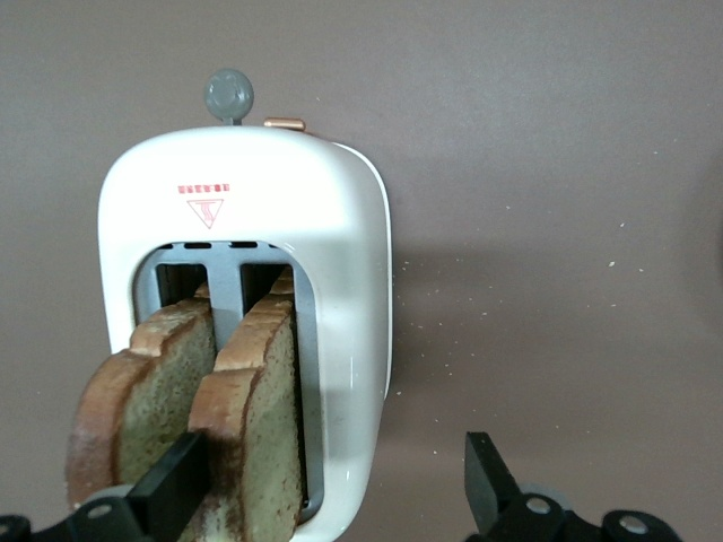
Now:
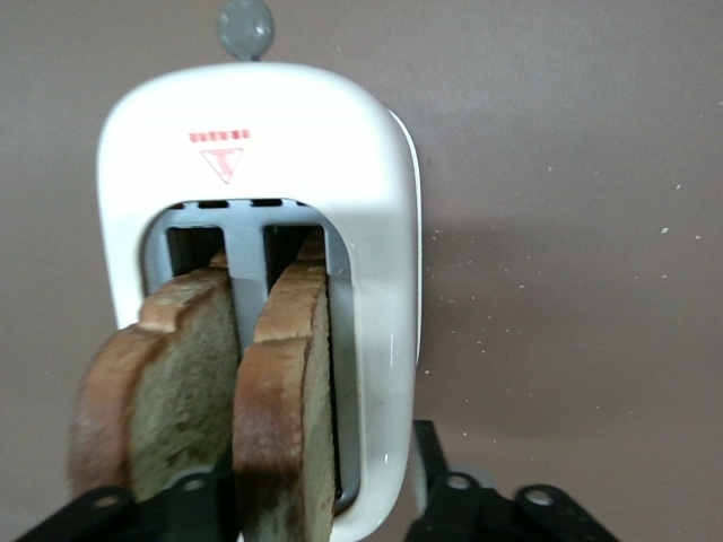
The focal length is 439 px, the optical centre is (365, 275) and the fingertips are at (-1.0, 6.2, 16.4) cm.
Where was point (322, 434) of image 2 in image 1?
[281, 448]
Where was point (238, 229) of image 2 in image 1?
[219, 267]
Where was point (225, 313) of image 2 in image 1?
[206, 339]
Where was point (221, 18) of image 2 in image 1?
[208, 88]
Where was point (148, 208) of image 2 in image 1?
[140, 248]
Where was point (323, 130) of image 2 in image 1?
[291, 184]
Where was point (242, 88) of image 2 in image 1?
[223, 149]
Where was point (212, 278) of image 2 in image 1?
[196, 308]
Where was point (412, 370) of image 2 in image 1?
[375, 391]
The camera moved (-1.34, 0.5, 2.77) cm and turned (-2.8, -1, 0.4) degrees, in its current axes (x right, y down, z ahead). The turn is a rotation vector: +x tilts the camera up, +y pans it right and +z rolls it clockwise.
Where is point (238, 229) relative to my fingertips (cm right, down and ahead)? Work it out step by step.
In image 1: (219, 267)
Lens distortion: small
Corrected for the turn = (219, 267) rotated by (2.8, 1, -0.4) degrees = (227, 247)
Disparity in y = 247 - 229 = 18 px
Pixels from centre = 247 - 275 = -28 px
Depth = (focal length * move down - pixels from centre * move ahead) / disparity = (439 * 0.5 - (-28) * 2.77) / 18 = (219.5 - (-77.56)) / 18 = 297.06 / 18 = 16.5 cm
Right of the camera = (x - centre x) * depth / focal length = (238 - 365) * 16.5 / 439 = -4.8 cm
Down from the camera = (y - centre y) * depth / focal length = (229 - 275) * 16.5 / 439 = -1.7 cm
Offset = (right, down, depth) - fingertips = (-4.8, -1.7, 16.5) - (-1.0, 6.2, 16.4) = (-3.8, -7.9, 0.1) cm
Would closing now pinch that exact spot? no
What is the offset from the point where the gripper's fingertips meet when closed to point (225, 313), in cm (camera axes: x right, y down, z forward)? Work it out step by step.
In image 1: (206, 339)
Lens distortion: small
Corrected for the turn = (206, 339) rotated by (2.8, 1, -0.4) degrees = (216, 318)
Disparity in x = 216 - 225 = -9 px, too small to triangulate
Estimated depth: about 17.9 cm
Right of the camera = (x - centre x) * depth / focal length = (225 - 365) * 17.9 / 439 = -5.7 cm
Down from the camera = (y - centre y) * depth / focal length = (313 - 275) * 17.9 / 439 = 1.5 cm
Offset = (right, down, depth) - fingertips = (-5.7, 1.5, 17.9) - (-1.0, 6.2, 16.4) = (-4.7, -4.7, 1.5) cm
Would closing now pinch that exact spot? no
